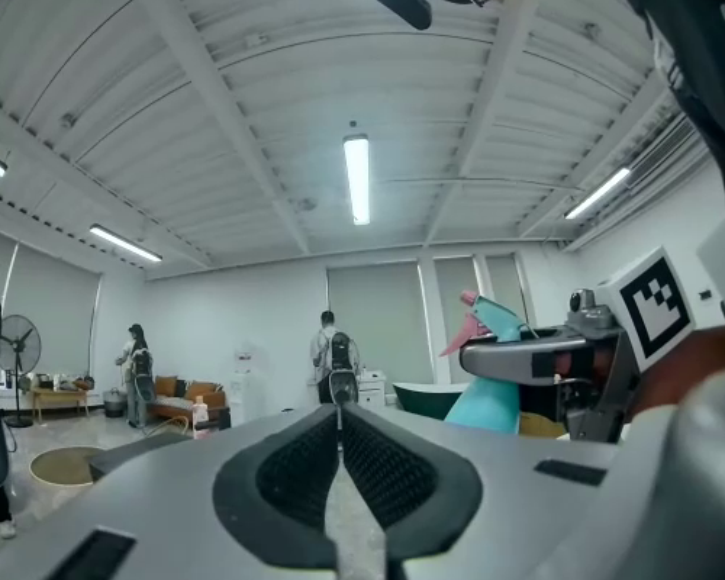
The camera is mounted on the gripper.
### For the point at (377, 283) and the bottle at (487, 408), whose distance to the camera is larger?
The point at (377, 283)

